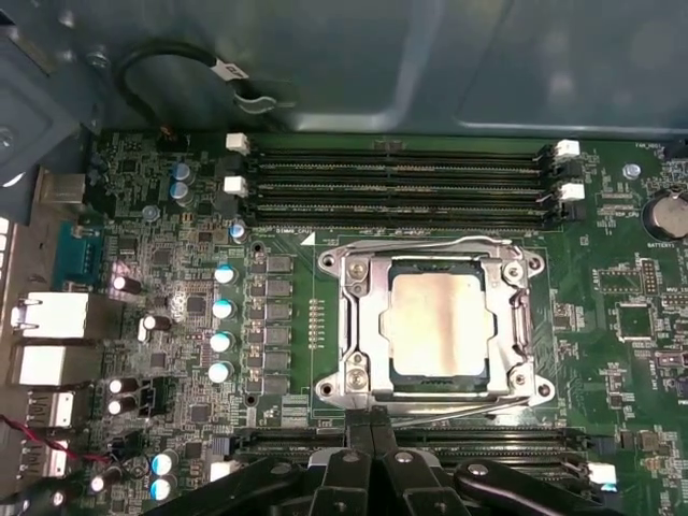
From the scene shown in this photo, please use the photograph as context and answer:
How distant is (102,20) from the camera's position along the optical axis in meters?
0.136

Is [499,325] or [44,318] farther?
[499,325]

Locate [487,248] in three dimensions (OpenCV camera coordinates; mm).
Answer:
(66, -6, 193)

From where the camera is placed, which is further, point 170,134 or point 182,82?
point 170,134

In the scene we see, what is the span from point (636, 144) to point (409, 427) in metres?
0.176

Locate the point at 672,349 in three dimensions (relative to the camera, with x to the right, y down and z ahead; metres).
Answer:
(0.148, 0.039, 0.189)

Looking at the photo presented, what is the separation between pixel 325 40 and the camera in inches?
5.86

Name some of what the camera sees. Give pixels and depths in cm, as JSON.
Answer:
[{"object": "silver-grey cpu", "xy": [435, 323], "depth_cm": 18.0}, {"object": "silvery cpu cover", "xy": [359, 323], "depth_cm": 18.3}]

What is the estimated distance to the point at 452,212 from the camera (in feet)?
0.647

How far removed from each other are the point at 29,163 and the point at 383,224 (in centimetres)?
13.8

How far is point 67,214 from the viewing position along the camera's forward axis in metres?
0.183

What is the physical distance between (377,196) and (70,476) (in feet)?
0.557

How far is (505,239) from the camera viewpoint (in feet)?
0.641

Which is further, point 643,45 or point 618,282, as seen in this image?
point 618,282

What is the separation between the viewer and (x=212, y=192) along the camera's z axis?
197 millimetres

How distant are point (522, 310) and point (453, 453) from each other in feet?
0.221

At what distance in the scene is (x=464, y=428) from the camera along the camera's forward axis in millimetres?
178

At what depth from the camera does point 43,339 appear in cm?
15.7
